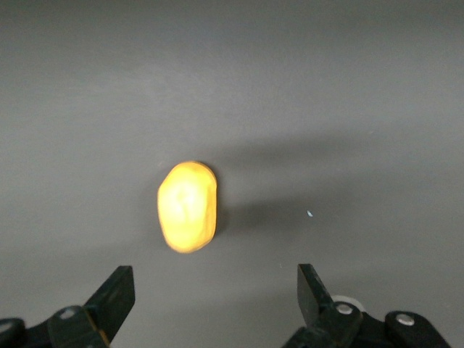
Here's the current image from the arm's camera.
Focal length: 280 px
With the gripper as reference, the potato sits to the left.
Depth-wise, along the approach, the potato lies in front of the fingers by 107 millimeters.
